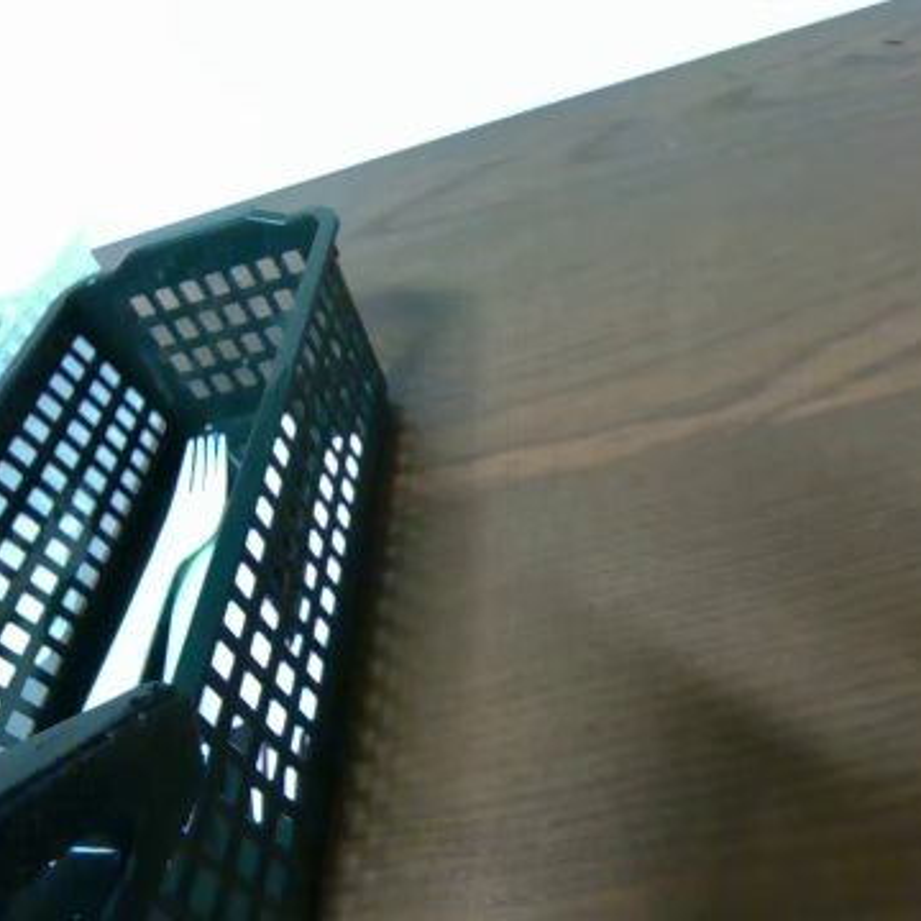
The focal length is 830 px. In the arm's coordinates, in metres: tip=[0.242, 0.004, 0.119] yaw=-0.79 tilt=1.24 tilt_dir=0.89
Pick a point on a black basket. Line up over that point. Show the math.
Black basket: pixel (198, 341)
Spot straight below the gripper: below the picture
Offset right in the picture ≈ -0.201 m
Offset up in the picture ≈ 0.252 m
Picture right, in the arm's axes = (cos(yaw), sin(yaw)) = (cos(-0.79), sin(-0.79)) = (0.704, -0.710)
Picture up, in the arm's axes = (-sin(yaw), cos(yaw)) = (0.710, 0.704)
Move = offset right × picture right + offset up × picture up = -0.201 × (0.704, -0.710) + 0.252 × (0.710, 0.704) = (0.037, 0.320) m
New position = tip + move = (0.242, 0.004) + (0.037, 0.320) = (0.279, 0.324) m
Length of the move = √(0.037² + 0.320²) = 0.322 m
Lined up before the move (within 0.02 m)? 0.322 ≥ 0.02, so no
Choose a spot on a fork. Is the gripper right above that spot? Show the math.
Fork: pixel (205, 472)
Spot straight below the gripper: below the picture
Offset right in the picture ≈ -0.200 m
Offset up in the picture ≈ 0.201 m
Picture right, in the arm's axes = (cos(yaw), sin(yaw)) = (cos(-0.79), sin(-0.79)) = (0.704, -0.710)
Picture up, in the arm's axes = (-sin(yaw), cos(yaw)) = (0.710, 0.704)
Move = offset right × picture right + offset up × picture up = -0.200 × (0.704, -0.710) + 0.201 × (0.710, 0.704) = (0.002, 0.284) m
New position = tip + move = (0.242, 0.004) + (0.002, 0.284) = (0.244, 0.288) m
Length of the move = √(0.002² + 0.284²) = 0.284 m
Lined up (within 0.02 m)? 0.284 ≥ 0.02, so no
